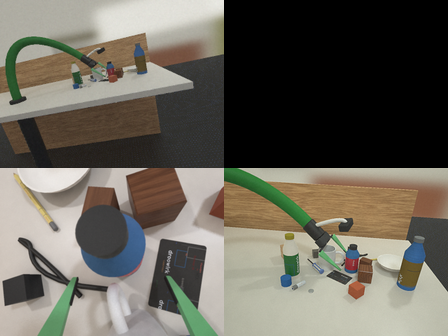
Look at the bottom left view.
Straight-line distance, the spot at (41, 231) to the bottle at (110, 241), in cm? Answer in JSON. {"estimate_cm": 18}
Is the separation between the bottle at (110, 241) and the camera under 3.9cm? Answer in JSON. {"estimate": false}
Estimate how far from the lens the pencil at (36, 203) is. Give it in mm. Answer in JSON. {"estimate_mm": 214}
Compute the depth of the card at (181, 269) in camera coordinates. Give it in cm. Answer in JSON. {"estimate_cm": 16}
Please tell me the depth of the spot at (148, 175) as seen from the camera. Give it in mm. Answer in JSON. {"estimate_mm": 141}
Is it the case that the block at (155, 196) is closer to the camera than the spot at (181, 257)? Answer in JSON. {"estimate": true}
